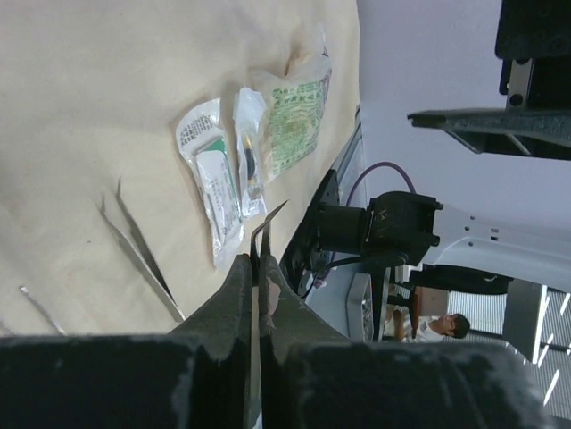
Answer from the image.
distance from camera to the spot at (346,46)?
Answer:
around 582 mm
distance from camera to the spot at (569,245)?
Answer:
around 436 mm
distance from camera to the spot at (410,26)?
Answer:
around 627 mm
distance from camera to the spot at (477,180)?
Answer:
around 752 mm
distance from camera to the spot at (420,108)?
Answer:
around 706 mm
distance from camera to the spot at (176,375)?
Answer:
around 31 mm
